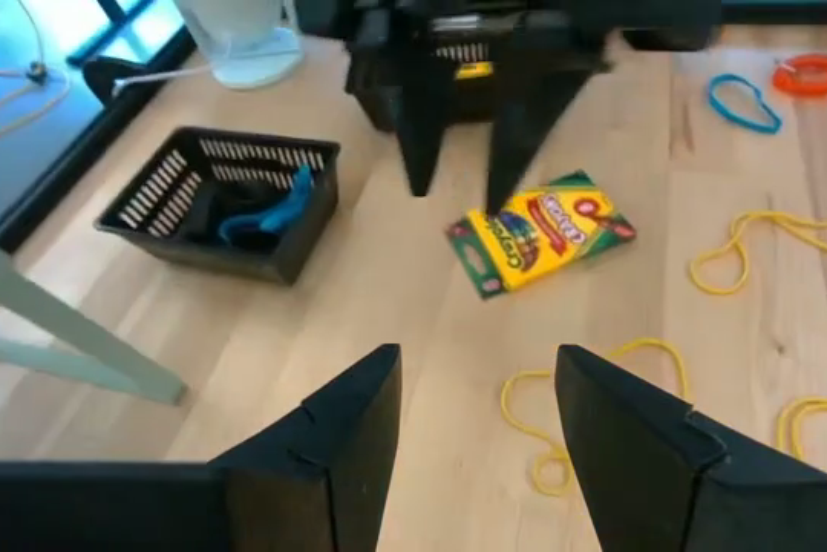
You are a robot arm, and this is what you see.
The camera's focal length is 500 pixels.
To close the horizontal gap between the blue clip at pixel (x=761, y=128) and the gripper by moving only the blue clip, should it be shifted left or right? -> left
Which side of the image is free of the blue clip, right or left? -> left
